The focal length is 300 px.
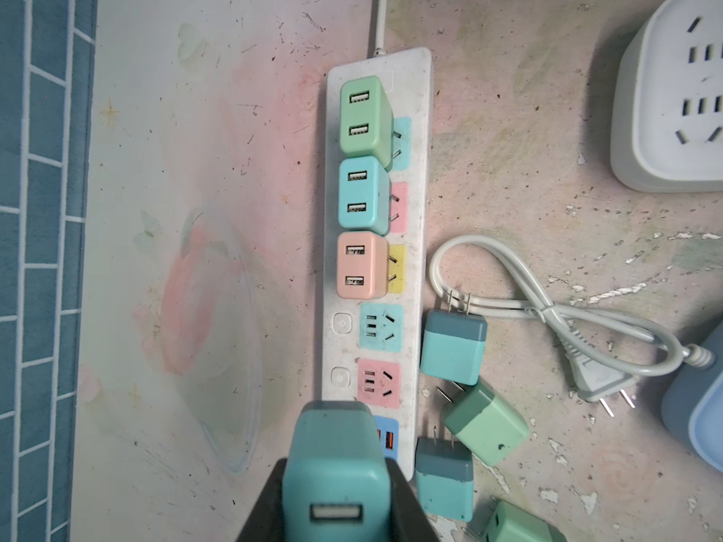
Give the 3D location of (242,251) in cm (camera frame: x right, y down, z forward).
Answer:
(-12.6, -1.7, 31.1)

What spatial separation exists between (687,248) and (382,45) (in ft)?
0.802

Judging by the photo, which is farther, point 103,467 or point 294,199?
point 103,467

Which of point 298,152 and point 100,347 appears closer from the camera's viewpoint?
point 298,152

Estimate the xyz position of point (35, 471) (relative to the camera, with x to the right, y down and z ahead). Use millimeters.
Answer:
(-485, 276, 384)

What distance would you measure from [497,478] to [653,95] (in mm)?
255

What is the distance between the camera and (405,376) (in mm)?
231

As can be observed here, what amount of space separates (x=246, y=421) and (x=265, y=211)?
0.690ft

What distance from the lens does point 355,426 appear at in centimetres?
8.6

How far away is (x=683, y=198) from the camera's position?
21.4cm

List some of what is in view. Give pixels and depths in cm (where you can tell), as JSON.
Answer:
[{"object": "teal plug", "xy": [334, 436], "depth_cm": 8.0}, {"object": "white socket cube", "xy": [700, 94]}, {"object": "USB panel", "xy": [390, 439], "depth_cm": 23.4}, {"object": "power strip", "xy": [421, 243], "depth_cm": 23.0}, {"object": "blue adapter", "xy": [359, 194], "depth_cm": 19.4}, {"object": "green adapter", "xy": [365, 117], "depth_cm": 19.1}]

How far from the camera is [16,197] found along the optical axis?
1.107 ft

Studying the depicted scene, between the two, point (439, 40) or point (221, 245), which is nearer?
point (439, 40)

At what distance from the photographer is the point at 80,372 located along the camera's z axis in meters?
0.390

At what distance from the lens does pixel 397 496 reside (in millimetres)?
72

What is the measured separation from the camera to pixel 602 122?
0.227 m

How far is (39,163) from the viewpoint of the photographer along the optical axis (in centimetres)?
35.7

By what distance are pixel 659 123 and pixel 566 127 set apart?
0.049m
